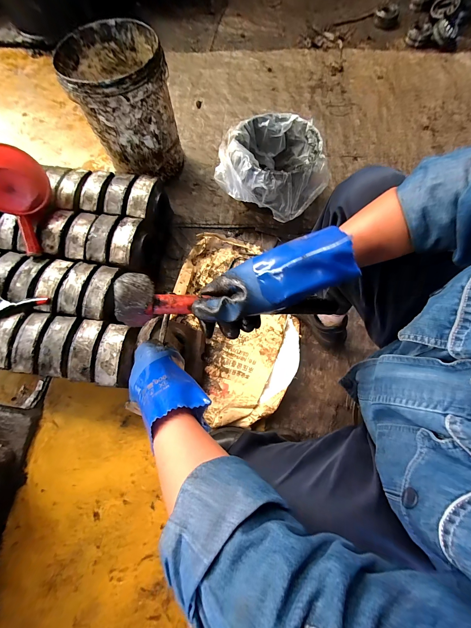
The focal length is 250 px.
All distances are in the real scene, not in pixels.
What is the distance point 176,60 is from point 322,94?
721 millimetres

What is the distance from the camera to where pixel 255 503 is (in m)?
0.197

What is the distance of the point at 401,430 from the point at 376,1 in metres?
1.631

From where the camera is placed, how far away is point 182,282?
0.802 meters

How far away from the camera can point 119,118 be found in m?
0.714

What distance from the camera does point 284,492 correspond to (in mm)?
273

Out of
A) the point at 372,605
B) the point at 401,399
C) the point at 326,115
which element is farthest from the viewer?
the point at 326,115

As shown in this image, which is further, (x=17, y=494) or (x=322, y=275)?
(x=17, y=494)

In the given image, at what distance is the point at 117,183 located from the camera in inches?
29.63

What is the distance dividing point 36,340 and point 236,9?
1656mm

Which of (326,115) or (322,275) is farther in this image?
(326,115)

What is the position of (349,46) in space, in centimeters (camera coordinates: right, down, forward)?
(47.1, -110.5, 101.6)

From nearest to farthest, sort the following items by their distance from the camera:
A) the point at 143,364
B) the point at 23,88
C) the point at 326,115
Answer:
the point at 143,364 → the point at 326,115 → the point at 23,88

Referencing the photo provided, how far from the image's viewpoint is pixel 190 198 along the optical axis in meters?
0.938

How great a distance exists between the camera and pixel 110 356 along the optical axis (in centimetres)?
59.9

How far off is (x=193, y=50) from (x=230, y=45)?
17.9 cm

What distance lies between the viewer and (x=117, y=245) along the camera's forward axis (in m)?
0.700

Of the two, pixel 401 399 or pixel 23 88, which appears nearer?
pixel 401 399

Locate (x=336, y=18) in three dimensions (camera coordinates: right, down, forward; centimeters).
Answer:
(43.0, -126.3, 104.9)

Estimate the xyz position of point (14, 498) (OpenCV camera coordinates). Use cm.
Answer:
(-58.3, 48.7, 64.7)

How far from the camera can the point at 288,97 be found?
1.007 meters

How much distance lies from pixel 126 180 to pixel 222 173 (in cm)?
29.8

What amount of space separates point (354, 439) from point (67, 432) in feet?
2.499
